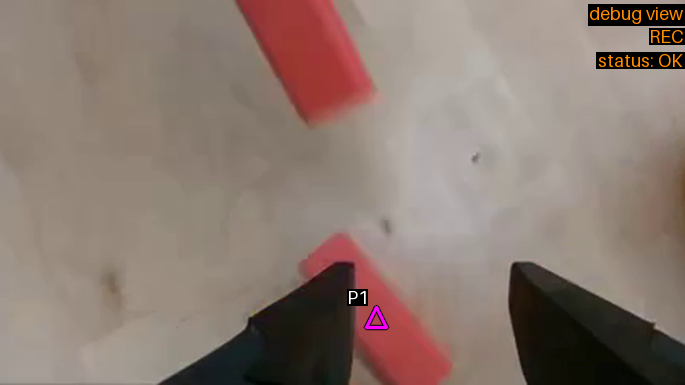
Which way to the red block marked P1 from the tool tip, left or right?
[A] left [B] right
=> [A]
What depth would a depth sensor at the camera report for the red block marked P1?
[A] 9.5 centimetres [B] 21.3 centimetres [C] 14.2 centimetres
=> [B]
